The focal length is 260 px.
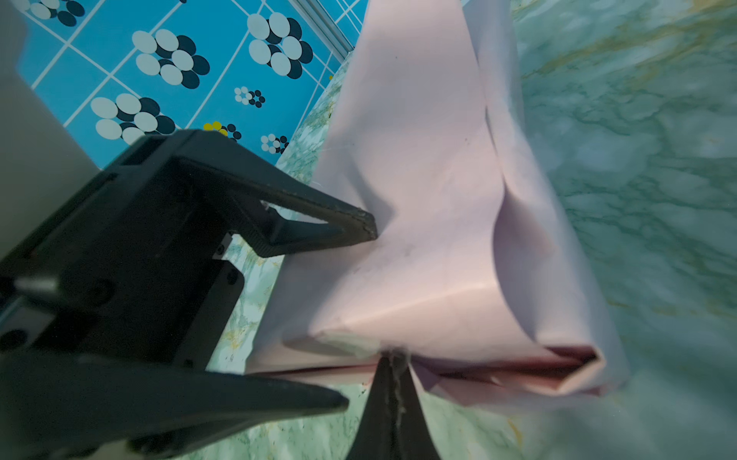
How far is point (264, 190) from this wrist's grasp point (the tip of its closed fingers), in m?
0.079

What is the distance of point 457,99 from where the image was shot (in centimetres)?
10.4

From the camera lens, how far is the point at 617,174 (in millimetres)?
131

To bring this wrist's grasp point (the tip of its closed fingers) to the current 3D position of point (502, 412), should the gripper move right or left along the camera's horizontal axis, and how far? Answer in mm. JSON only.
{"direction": "right", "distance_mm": 52}

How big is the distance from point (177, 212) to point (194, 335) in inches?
1.87

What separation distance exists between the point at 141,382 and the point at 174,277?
1.93 inches

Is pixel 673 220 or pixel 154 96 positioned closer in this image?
pixel 673 220

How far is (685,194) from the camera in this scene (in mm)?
110

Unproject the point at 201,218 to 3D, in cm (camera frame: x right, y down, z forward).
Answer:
(-8.1, -0.2, 11.0)

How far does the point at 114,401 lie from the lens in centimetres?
5.9

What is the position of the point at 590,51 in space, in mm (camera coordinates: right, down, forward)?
(137, -111, 175)

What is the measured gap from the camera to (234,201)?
0.108 meters

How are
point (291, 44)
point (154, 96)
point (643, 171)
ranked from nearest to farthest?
point (643, 171)
point (154, 96)
point (291, 44)

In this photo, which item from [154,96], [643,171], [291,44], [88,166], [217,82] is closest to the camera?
[88,166]

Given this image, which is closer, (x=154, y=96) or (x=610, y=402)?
(x=610, y=402)

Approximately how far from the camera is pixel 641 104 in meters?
0.138

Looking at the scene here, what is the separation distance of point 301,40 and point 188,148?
0.694 metres

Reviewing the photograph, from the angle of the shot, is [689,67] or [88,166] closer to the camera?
[88,166]

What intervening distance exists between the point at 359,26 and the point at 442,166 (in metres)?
0.661

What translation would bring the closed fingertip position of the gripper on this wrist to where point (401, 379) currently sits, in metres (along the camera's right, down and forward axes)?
(0.005, -0.006, -0.016)

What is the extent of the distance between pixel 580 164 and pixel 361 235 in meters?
0.130

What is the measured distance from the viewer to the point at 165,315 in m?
0.097

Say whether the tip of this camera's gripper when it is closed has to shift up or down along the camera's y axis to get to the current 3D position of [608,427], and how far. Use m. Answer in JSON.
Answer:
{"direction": "down", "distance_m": 0.021}

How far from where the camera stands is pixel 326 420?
17.7cm

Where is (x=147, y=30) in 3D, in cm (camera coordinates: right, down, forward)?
(-47.2, -35.0, 49.6)

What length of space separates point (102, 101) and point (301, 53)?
0.408 m

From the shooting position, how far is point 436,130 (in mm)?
106
